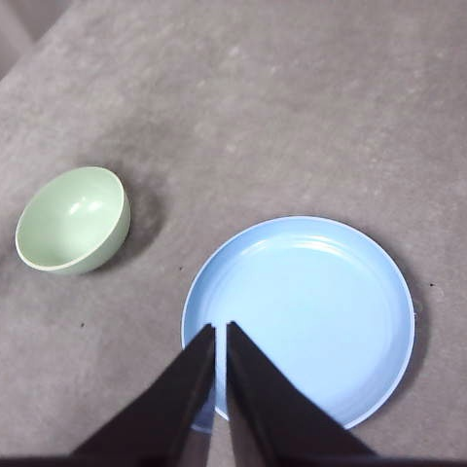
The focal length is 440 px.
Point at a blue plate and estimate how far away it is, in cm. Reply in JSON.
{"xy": [300, 317], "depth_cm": 40.2}
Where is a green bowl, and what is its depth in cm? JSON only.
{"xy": [74, 220], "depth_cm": 55.9}
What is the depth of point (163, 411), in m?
0.078
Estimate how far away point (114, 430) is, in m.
0.073
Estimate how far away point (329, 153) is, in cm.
48.7
